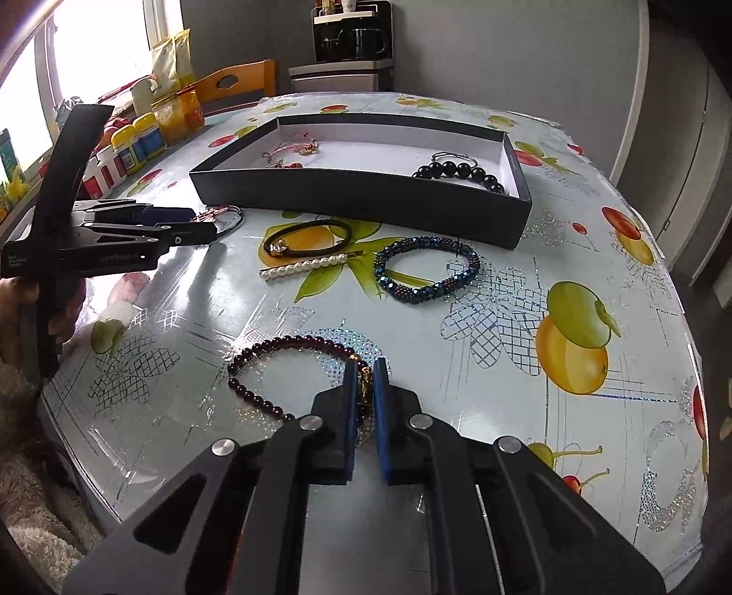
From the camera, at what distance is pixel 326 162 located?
27.4 centimetres

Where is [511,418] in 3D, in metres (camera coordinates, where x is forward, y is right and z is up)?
(0.109, 0.069, -0.055)

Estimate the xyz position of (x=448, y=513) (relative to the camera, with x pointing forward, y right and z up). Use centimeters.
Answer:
(4.1, 1.7, -4.1)

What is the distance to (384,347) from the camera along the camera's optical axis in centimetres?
13.9

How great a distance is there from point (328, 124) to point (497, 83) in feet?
4.09

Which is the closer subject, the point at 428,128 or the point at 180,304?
the point at 180,304

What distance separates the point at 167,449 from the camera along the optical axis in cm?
10.3

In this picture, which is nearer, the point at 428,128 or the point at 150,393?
the point at 150,393

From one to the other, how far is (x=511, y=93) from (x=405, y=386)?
4.926 ft

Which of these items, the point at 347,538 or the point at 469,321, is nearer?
the point at 347,538

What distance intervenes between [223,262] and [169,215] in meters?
0.09

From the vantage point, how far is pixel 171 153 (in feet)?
1.41

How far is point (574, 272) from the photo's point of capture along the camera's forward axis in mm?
164

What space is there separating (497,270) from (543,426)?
10.2cm

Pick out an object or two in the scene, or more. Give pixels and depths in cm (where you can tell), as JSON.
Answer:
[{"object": "black box", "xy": [357, 192], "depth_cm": 18.7}, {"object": "limp dark-red beaded bracelet", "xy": [275, 366]}]

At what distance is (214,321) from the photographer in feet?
0.51

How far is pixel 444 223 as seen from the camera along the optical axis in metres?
0.18

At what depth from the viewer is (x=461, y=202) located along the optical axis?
166mm
